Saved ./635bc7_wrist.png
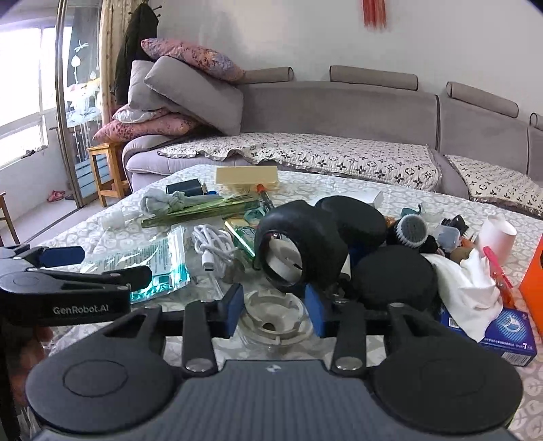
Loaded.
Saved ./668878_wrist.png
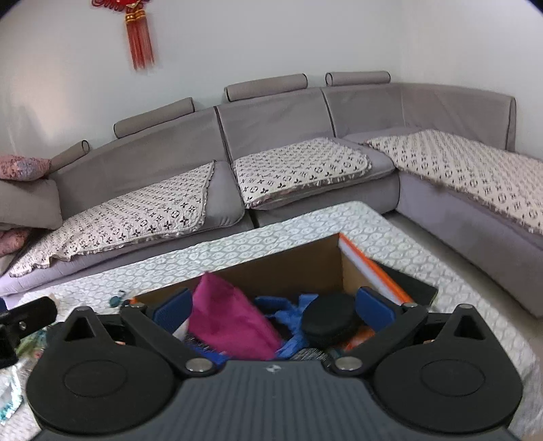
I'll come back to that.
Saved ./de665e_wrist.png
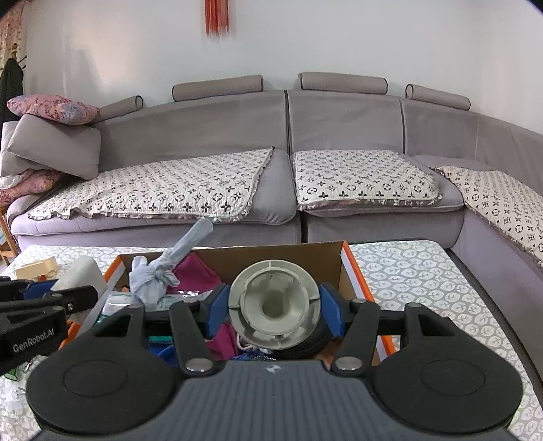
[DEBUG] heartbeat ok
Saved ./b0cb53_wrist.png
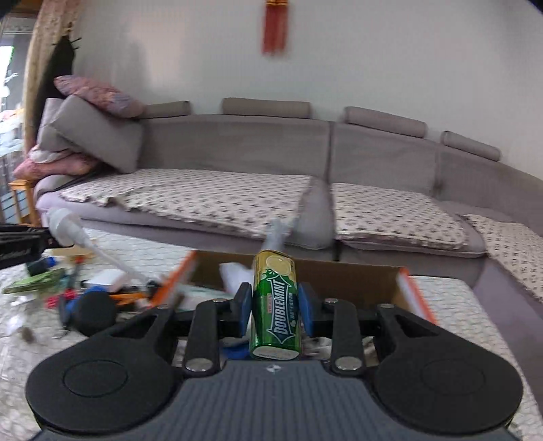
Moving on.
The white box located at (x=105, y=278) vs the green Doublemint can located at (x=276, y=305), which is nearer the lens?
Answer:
The green Doublemint can
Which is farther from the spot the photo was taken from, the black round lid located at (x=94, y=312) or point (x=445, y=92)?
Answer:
Point (x=445, y=92)
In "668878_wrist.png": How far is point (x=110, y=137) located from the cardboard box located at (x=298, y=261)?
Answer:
1341 mm
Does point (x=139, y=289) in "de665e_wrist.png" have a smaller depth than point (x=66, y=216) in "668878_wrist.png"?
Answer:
Yes
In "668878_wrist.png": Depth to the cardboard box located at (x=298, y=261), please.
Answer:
261 mm
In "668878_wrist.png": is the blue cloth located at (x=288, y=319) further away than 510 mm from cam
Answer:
No
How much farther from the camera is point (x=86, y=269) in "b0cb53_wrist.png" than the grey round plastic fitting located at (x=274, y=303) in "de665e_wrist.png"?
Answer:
213 mm
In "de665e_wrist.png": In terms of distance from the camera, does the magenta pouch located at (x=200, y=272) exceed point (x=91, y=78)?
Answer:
No
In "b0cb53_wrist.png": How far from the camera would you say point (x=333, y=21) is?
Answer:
926 mm
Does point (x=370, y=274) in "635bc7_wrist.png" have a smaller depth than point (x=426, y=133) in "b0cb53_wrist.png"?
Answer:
Yes
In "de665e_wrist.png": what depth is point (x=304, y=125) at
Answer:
1093 mm
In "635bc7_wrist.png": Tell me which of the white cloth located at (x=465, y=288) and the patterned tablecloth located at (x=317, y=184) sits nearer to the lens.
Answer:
The white cloth
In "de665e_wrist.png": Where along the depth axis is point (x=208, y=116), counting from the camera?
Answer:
1071 mm
